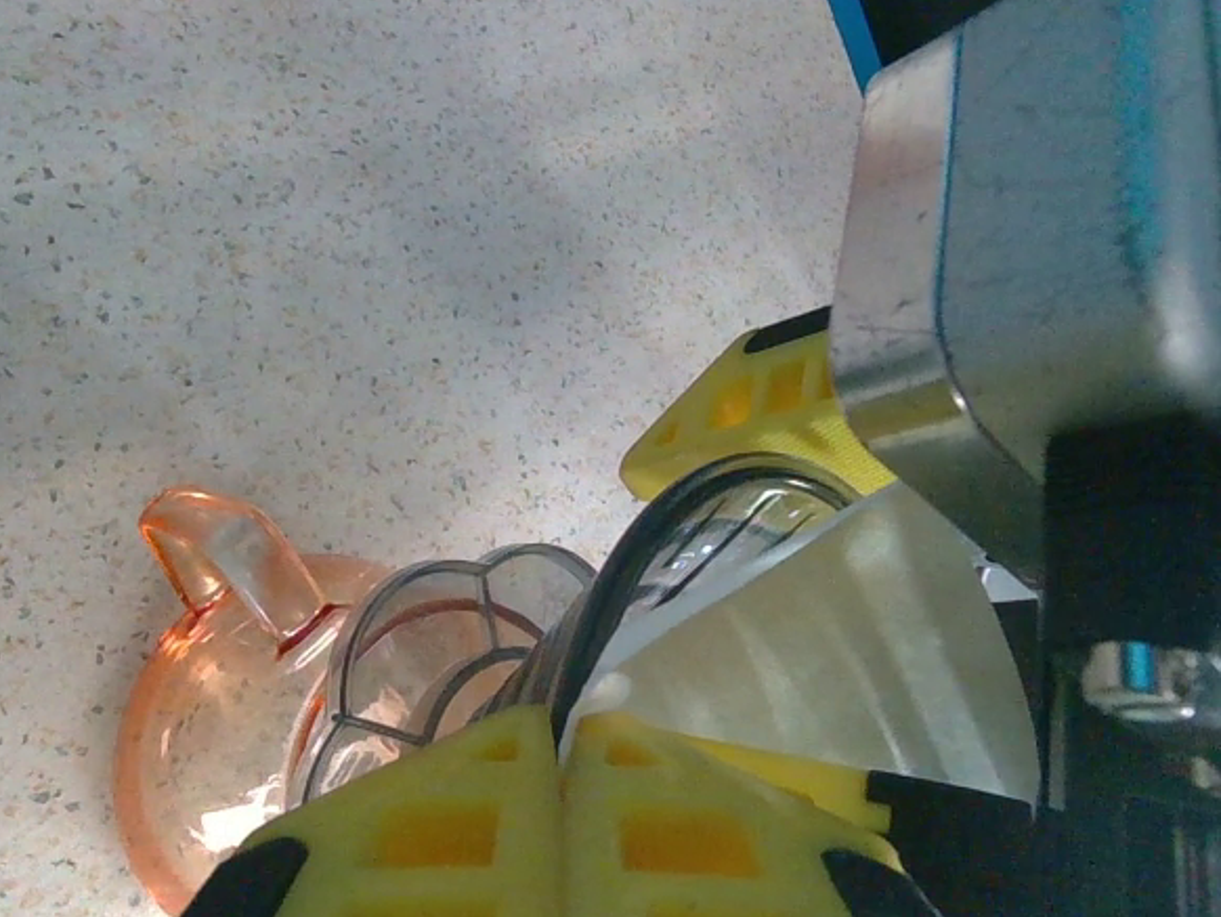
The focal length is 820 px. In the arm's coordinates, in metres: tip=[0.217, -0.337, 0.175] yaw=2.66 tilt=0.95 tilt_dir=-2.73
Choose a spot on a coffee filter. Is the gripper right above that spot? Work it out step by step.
Coffee filter: pixel (823, 649)
Where the gripper would land: (163, 688)
Gap right in the image ≈ 0.029 m
Gap up in the image ≈ 0.013 m
Image right, in the arm's axes = (cos(yaw), sin(yaw)) = (cos(2.66), sin(2.66)) = (-0.886, 0.463)
Image up, in the arm's axes = (-sin(yaw), cos(yaw)) = (-0.463, -0.886)
Move = gap right · image right + gap up · image up = 0.029 · (-0.886, 0.463) + 0.013 · (-0.463, -0.886) = (-0.032, 0.002) m
Target = tip + move = (0.217, -0.337) + (-0.032, 0.002) = (0.185, -0.335) m
Length of the move = √((-0.032)² + 0.002²) = 0.032 m
Lined up (within 0.02 m)? 0.032 ≥ 0.02, so no
